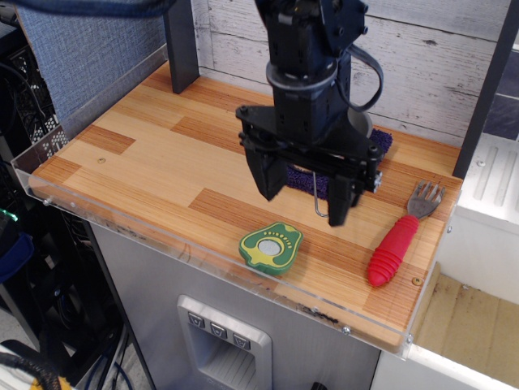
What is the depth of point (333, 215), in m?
0.324
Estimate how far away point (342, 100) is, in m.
0.305
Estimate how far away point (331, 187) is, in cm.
30.5
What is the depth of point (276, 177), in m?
0.356
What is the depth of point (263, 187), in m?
0.348
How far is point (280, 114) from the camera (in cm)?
29.3
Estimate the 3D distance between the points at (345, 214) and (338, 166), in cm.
3.3
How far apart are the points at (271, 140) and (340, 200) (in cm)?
6.2
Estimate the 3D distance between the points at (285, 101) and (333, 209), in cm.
8.0
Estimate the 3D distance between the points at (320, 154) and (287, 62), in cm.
7.3
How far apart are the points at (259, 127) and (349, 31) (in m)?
0.085
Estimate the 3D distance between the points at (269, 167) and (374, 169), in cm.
7.7
